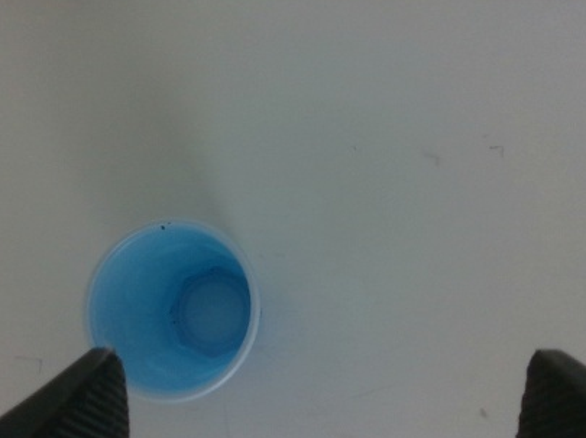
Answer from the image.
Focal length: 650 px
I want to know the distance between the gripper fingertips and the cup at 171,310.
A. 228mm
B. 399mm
A

